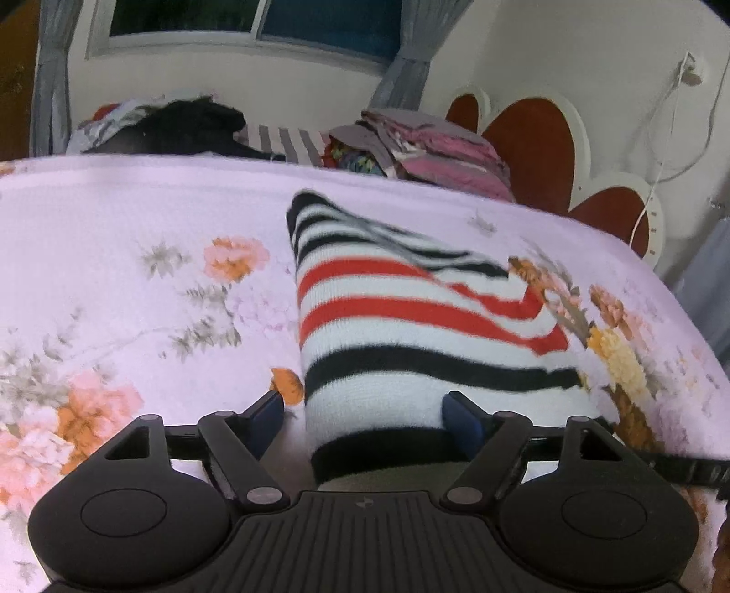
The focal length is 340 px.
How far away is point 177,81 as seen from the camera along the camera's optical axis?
46.51 inches

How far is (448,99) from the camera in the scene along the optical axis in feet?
5.36

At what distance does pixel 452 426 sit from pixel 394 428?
0.02 m

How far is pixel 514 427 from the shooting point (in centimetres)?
9.1

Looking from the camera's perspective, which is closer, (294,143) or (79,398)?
(79,398)

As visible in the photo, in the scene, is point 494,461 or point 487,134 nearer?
point 494,461

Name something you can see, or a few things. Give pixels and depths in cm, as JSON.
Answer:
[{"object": "pink floral bedspread", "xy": [114, 237], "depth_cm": 24.2}]

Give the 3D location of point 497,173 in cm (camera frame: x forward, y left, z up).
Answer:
(104.1, -45.2, 49.1)

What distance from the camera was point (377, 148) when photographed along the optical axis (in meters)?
1.02

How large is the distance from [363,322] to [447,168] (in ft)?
2.95

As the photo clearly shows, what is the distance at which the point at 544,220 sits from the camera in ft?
1.91

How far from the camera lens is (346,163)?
1.15 meters

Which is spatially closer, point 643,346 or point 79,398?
point 79,398

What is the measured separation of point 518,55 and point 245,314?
185.4 centimetres

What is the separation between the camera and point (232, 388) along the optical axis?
0.632ft

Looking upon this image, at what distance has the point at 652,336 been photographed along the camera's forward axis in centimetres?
41.4

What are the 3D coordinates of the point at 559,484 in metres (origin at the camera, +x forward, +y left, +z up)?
(0.058, -0.041, -0.036)

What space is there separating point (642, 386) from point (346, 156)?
1169 millimetres
